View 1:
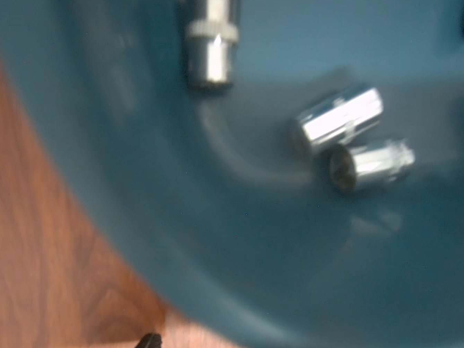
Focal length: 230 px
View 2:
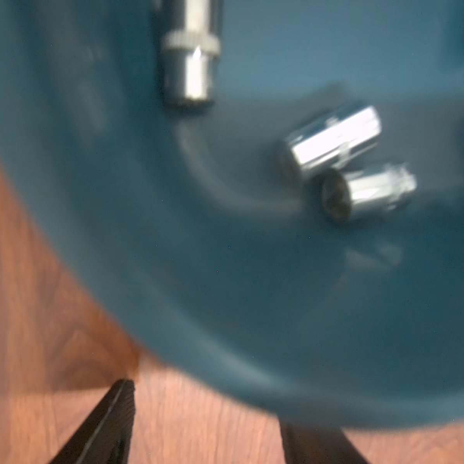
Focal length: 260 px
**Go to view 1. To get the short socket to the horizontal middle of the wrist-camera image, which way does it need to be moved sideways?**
Left

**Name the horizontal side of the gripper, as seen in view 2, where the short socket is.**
Right

